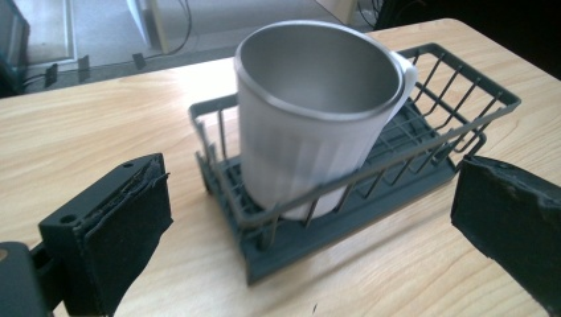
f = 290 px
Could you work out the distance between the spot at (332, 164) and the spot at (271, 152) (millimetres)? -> Roughly 31 millimetres in a straight line.
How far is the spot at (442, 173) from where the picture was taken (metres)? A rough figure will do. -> The spot at (442, 173) sits about 0.28 metres away.
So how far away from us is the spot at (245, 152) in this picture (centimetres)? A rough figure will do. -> Estimated at 17 centimetres.
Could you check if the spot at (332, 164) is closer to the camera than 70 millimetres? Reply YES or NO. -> NO
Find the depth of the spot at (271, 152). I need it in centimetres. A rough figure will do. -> Approximately 14 centimetres.
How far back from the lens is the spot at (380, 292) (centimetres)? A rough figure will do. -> Approximately 22 centimetres.
